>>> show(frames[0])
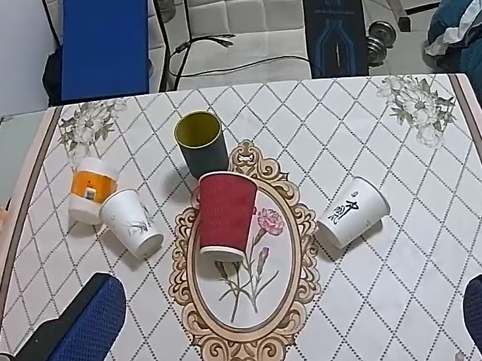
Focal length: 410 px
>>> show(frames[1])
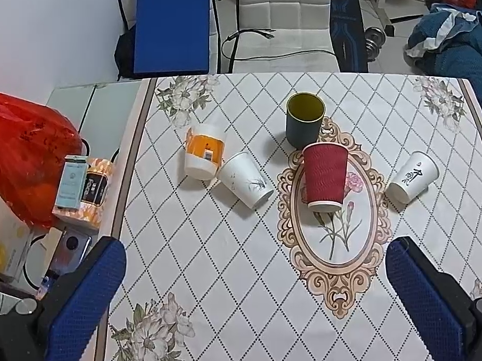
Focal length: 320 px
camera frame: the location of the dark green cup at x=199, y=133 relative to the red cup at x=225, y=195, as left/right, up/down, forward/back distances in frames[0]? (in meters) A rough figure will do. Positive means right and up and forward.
-0.05, 0.09, 0.06
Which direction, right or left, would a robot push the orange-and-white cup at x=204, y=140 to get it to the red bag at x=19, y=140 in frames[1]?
left
